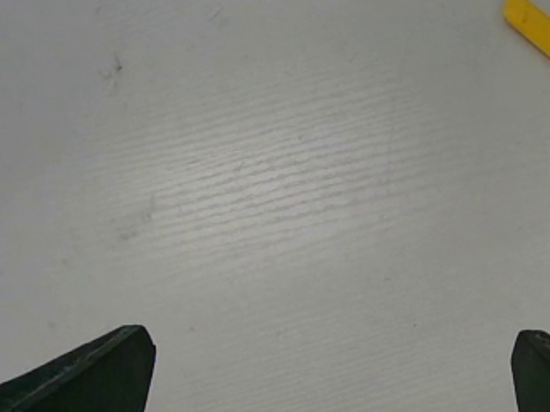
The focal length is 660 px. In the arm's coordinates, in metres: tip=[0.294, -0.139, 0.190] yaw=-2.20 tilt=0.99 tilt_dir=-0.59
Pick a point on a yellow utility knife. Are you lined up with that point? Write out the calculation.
Yellow utility knife: pixel (540, 30)
Spot straight below the gripper: (368, 339)
Gap right in the image ≈ 0.085 m
Gap up in the image ≈ 0.148 m
Image right, in the arm's axes = (cos(yaw), sin(yaw)) = (cos(-2.20), sin(-2.20)) = (-0.589, -0.808)
Image up, in the arm's axes = (-sin(yaw), cos(yaw)) = (0.808, -0.589)
Move = gap right × image right + gap up × image up = 0.085 × (-0.589, -0.808) + 0.148 × (0.808, -0.589) = (0.070, -0.156) m
Target = tip + move = (0.294, -0.139) + (0.070, -0.156) = (0.364, -0.295) m
Length of the move = √(0.070² + (-0.156)²) = 0.171 m
Lined up (within 0.02 m)? 0.171 ≥ 0.02, so no
